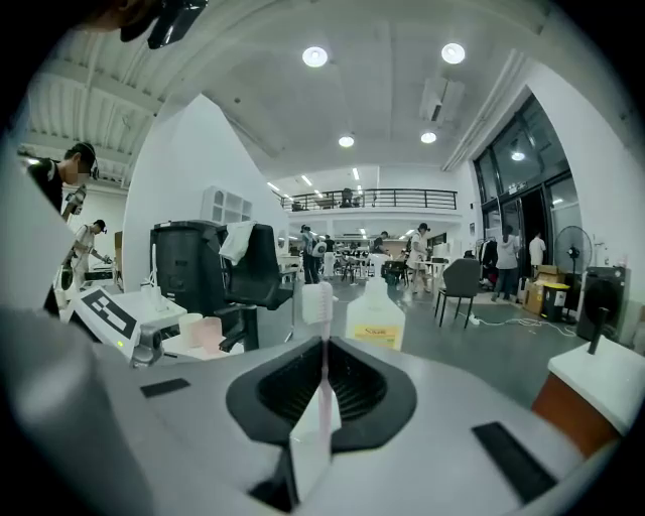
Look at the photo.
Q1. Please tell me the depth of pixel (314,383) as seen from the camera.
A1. approximately 0.1 m

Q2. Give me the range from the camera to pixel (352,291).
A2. approximately 3.5 m

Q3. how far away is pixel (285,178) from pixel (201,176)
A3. approximately 4.9 m

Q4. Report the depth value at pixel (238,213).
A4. approximately 2.6 m

